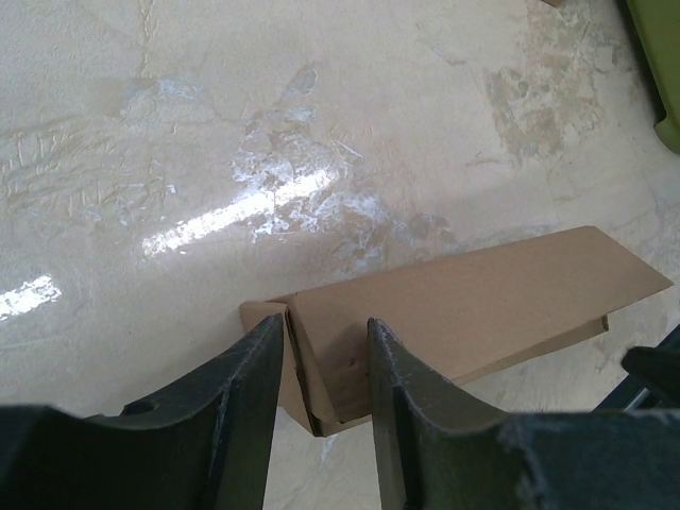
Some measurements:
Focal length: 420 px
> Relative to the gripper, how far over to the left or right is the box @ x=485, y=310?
right 6.7 centimeters
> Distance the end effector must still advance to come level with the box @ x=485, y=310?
about 2.0 centimeters
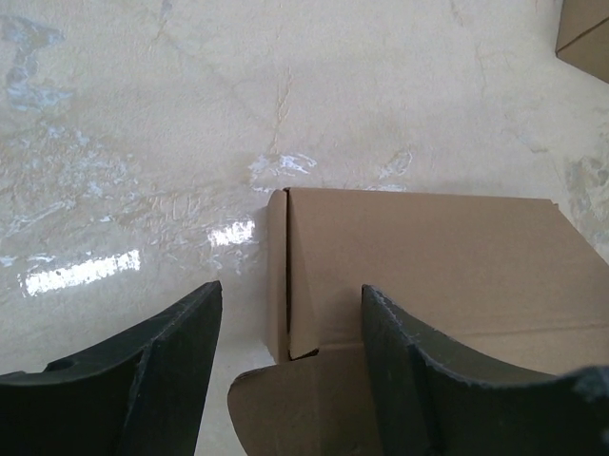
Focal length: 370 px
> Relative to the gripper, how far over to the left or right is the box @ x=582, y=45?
right 23.6 centimeters
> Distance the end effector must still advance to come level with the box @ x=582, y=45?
about 23.6 centimeters
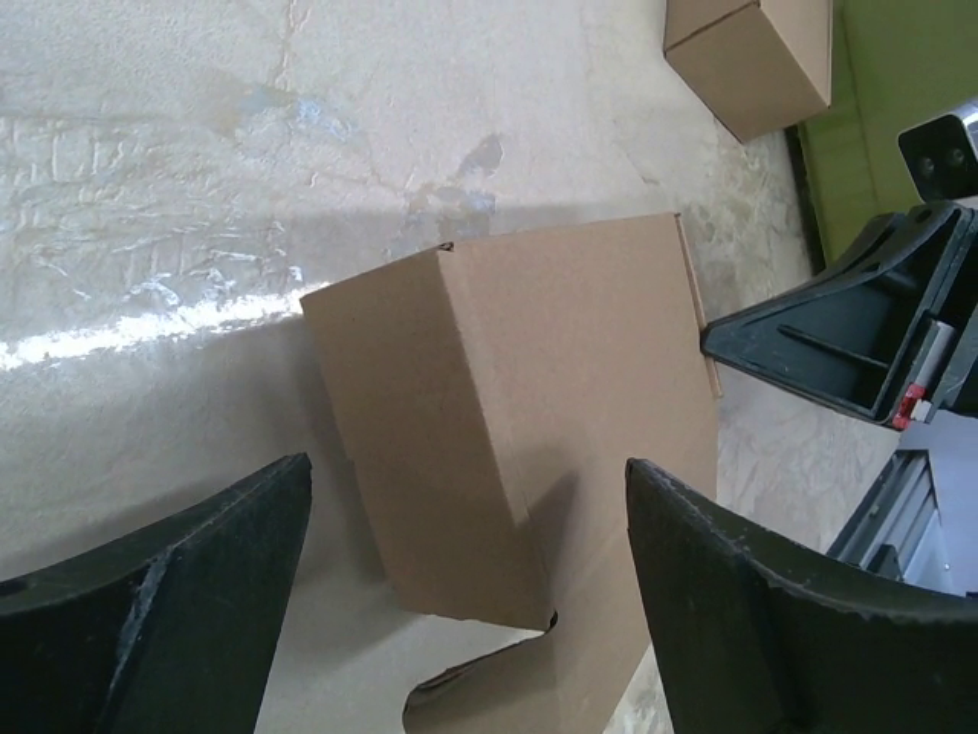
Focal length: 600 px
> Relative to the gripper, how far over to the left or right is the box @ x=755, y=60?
right 17.0 centimeters
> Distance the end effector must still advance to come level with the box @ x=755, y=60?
about 30.7 centimeters
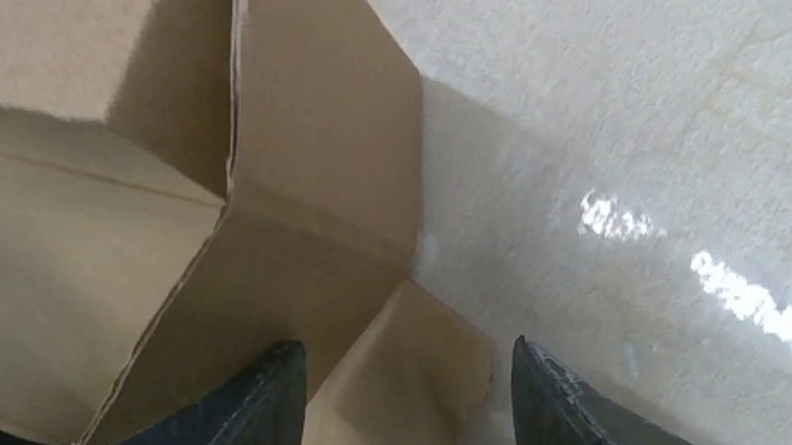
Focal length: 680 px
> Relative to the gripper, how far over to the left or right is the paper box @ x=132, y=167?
left 8.8 centimeters
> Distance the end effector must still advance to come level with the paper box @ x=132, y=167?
about 8.4 centimeters
